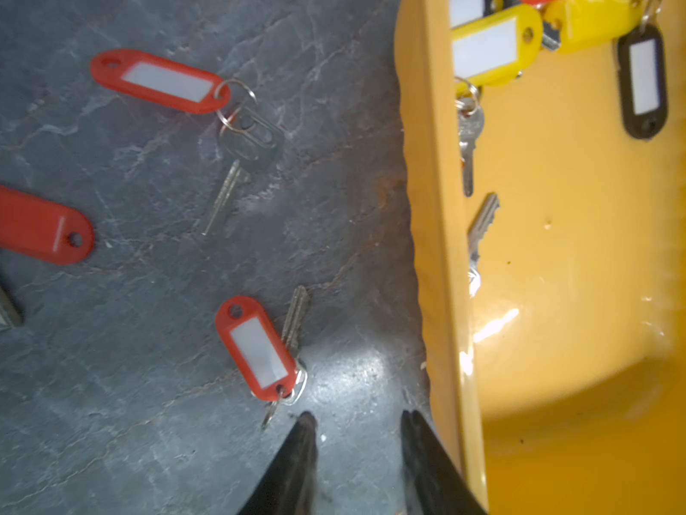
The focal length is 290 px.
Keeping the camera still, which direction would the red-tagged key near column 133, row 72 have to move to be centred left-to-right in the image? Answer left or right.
Right.
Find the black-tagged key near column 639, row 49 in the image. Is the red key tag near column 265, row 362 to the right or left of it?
Left.
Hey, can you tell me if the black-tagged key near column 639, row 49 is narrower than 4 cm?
Yes.
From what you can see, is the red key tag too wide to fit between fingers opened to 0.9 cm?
Yes.
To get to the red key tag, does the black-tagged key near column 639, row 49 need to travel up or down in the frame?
Down.
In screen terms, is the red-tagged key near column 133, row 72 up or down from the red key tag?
Up.
